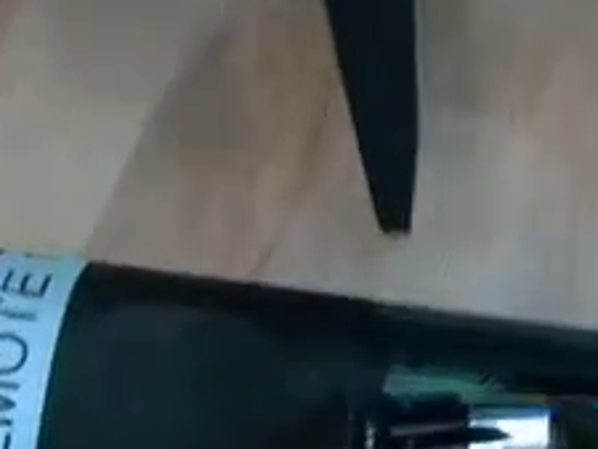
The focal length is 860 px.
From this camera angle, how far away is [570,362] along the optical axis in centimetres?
12.0

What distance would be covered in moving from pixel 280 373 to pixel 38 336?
0.107 feet

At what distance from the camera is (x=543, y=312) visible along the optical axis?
139 mm

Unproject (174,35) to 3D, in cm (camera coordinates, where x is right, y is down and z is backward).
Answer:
(-2.1, -3.2, -15.4)

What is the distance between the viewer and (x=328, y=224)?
0.144 metres

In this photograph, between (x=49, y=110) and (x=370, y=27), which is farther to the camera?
(x=49, y=110)

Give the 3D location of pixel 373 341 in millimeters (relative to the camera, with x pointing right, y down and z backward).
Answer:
(11, 17, -122)

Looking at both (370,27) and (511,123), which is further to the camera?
(511,123)

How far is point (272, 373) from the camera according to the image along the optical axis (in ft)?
0.389

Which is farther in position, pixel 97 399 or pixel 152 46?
pixel 152 46

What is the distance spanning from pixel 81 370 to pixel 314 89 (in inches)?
2.47

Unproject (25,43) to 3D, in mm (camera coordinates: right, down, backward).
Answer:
(-45, -30, -153)

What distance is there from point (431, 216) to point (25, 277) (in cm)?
6.4

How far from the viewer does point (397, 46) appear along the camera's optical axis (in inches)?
4.17

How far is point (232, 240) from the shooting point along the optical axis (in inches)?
5.65

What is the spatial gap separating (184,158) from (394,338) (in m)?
0.049

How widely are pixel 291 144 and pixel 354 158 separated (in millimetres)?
11

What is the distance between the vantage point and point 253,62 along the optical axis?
15.2cm

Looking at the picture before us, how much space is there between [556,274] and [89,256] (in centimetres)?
7.6

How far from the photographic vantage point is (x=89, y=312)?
0.398 feet

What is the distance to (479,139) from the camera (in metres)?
0.148
